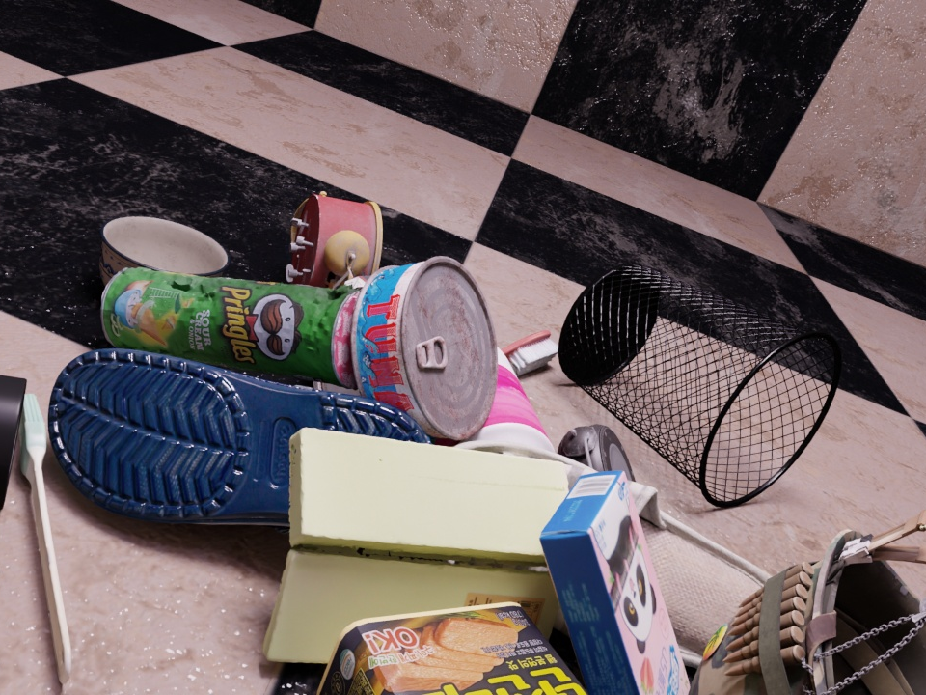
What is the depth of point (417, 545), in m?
0.498
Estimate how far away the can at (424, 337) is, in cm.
63.4
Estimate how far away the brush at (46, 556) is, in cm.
51.3
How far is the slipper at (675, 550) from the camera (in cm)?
60.3
